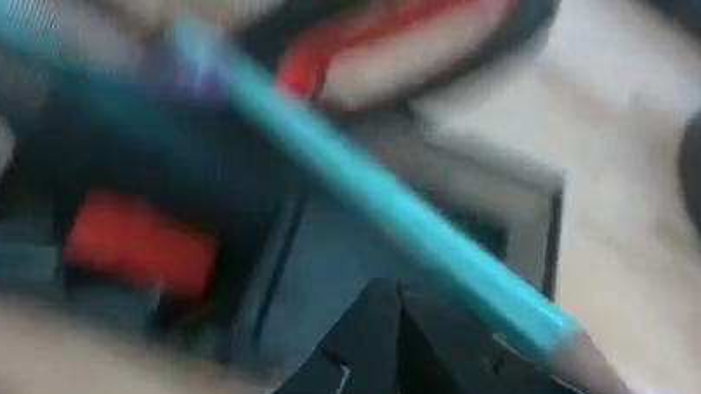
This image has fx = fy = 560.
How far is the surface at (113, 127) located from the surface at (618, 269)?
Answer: Estimated: 23.7 cm.
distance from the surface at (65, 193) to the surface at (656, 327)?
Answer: It's about 26.7 cm.
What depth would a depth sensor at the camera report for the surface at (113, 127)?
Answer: Estimated at 16.3 cm.
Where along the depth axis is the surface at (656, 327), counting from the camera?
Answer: Close to 26.9 cm.
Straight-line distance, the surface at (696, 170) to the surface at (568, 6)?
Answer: Best guess: 12.1 cm.
